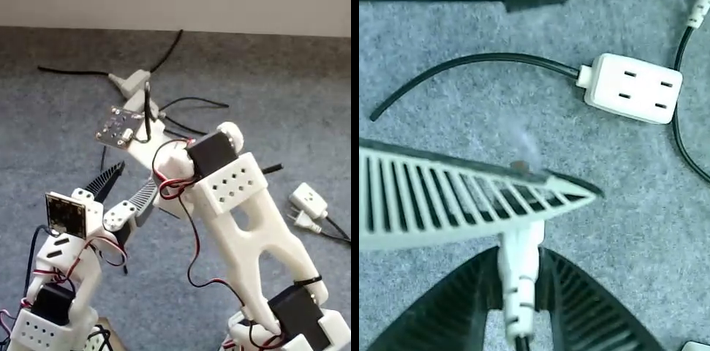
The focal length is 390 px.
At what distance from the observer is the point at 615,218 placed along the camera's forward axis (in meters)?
0.253

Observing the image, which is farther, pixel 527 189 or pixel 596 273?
pixel 596 273

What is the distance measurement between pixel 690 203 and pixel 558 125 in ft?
0.336

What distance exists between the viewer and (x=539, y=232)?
0.110 meters

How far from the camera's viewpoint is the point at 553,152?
24.2 centimetres

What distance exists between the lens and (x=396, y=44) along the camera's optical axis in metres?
0.223

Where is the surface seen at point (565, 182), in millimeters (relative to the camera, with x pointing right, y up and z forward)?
(8, -2, 102)

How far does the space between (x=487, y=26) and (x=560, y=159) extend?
8.6cm

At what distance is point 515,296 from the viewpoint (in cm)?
10.2

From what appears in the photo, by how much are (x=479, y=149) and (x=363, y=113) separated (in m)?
0.067

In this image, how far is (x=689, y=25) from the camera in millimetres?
225

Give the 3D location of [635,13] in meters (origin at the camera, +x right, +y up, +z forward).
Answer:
(0.058, 0.093, 0.228)

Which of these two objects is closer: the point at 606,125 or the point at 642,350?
the point at 642,350

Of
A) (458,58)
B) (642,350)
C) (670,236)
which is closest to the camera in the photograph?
(642,350)

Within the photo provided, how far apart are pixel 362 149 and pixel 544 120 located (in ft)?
0.523

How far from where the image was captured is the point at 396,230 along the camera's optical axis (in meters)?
0.090

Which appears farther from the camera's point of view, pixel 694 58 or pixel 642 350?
pixel 694 58

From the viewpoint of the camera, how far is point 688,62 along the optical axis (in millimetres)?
237

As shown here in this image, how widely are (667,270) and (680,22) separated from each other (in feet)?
0.517

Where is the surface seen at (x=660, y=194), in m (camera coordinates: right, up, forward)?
(0.082, -0.012, 0.253)

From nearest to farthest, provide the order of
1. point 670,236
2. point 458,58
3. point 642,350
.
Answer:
point 642,350 → point 458,58 → point 670,236

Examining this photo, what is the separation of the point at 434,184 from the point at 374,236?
1.7 centimetres

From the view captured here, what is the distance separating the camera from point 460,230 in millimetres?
95
